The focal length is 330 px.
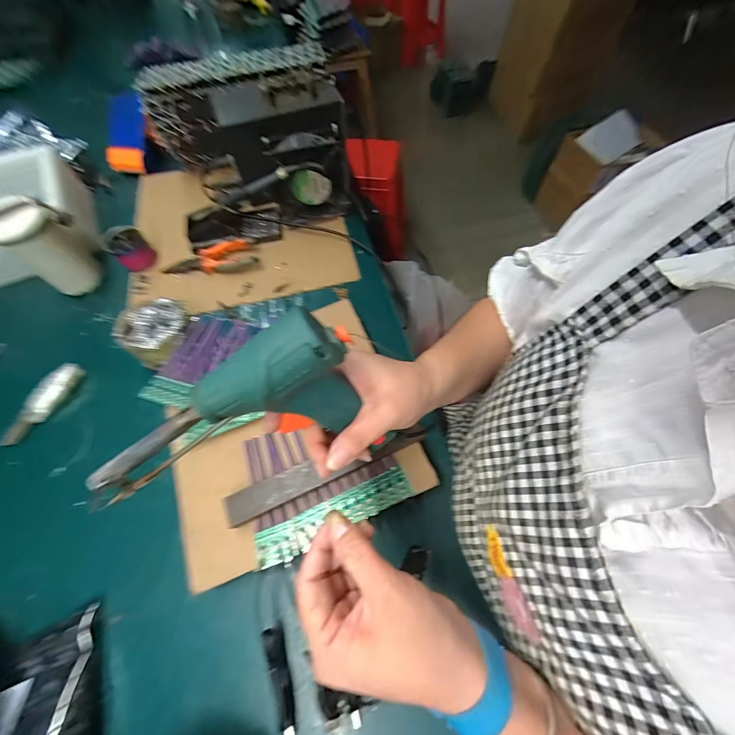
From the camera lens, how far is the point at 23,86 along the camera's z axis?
0.945m

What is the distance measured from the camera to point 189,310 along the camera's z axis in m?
0.504

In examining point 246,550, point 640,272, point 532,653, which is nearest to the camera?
point 640,272

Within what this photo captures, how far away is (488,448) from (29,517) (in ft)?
1.674

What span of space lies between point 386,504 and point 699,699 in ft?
0.727

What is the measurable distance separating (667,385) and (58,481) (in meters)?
0.591

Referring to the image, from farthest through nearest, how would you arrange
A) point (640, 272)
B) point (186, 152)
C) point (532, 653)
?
1. point (186, 152)
2. point (532, 653)
3. point (640, 272)

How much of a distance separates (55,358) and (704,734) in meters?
0.707

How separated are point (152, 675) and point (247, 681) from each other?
93 mm

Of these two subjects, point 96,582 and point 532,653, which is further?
point 96,582

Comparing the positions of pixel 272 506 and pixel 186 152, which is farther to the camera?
pixel 186 152

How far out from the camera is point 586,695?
18.5 centimetres

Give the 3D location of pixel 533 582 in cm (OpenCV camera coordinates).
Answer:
(11.1, 14.4, 21.7)

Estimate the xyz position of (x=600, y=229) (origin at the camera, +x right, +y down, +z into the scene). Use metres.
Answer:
(0.166, -0.099, 0.233)

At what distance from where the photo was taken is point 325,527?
214 mm

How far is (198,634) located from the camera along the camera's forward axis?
32.4 cm

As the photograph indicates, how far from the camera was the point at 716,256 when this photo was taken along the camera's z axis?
162mm

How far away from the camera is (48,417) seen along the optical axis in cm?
42.7

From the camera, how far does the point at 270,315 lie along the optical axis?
489 millimetres

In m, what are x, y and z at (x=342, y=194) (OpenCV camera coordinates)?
(-0.041, -0.285, 0.537)

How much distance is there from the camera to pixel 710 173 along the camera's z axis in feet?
0.568

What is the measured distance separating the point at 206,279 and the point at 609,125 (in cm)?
190.6
